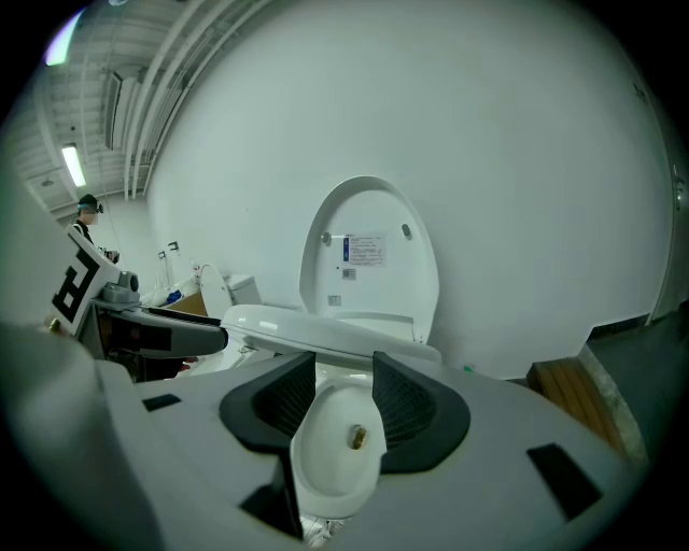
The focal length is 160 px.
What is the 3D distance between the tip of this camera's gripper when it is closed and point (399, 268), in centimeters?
42.4

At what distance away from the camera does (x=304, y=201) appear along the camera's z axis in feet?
2.118

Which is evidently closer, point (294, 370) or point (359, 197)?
point (294, 370)

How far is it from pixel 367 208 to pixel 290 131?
52.3 cm

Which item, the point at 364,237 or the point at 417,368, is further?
the point at 364,237

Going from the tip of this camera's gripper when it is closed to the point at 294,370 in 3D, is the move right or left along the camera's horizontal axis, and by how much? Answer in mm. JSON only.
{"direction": "left", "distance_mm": 20}

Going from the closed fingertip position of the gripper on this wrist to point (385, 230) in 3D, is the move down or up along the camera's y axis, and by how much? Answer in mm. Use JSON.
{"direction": "up", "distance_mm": 184}

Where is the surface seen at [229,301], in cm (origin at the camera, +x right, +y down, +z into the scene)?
(-47.0, 12.2, 58.6)

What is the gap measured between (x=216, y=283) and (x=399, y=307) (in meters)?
0.753

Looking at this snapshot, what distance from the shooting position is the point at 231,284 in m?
0.596

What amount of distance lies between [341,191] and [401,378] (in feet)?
1.763

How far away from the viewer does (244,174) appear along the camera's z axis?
724mm

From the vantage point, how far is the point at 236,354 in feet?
1.989

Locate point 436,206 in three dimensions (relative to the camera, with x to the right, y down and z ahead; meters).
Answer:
(0.307, -0.219, 0.466)

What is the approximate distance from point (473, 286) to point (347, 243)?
48.2 cm

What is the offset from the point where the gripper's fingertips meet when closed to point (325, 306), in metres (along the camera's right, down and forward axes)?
(-0.056, 0.070, 0.474)

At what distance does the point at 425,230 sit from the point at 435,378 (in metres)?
0.407

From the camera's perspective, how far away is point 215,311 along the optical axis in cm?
68.9

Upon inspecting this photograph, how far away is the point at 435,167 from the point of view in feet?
1.400

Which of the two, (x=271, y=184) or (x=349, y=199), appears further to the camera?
(x=271, y=184)

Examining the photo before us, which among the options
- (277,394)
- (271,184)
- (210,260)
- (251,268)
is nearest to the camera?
(277,394)

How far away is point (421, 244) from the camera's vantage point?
44.4 centimetres

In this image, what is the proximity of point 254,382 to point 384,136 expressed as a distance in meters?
0.677

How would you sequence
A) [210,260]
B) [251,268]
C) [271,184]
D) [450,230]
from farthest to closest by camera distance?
[210,260]
[251,268]
[271,184]
[450,230]

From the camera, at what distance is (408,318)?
0.489 meters

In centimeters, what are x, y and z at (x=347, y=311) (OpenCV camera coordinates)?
(1.5, 13.7, 55.8)

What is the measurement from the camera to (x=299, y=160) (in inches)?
23.36
